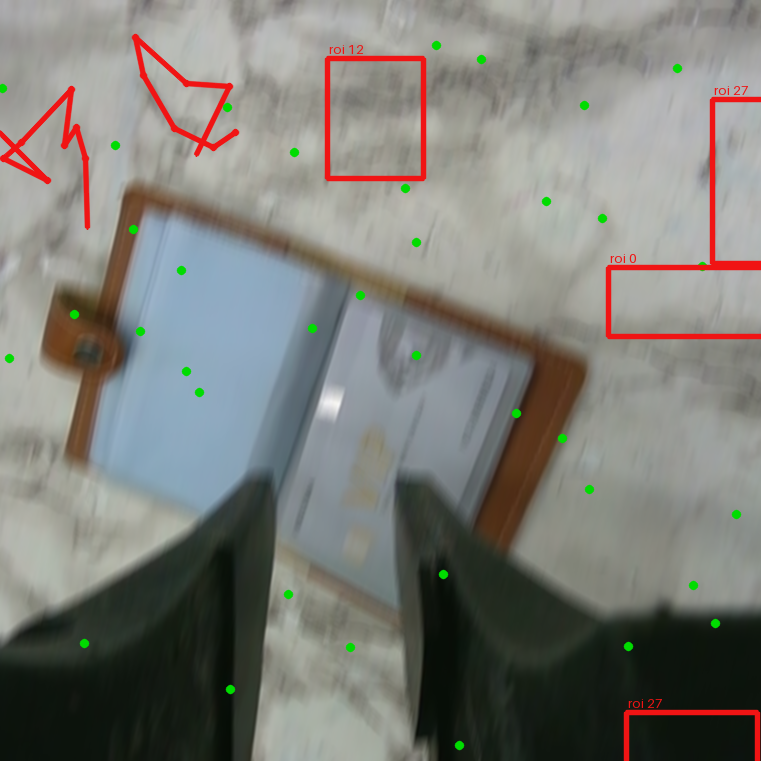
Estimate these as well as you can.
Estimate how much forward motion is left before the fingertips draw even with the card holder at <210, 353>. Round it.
about 8 centimeters
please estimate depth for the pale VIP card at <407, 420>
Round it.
about 22 centimeters
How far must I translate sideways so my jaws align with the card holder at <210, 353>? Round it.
left 4 centimeters
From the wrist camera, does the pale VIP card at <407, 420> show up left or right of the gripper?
right
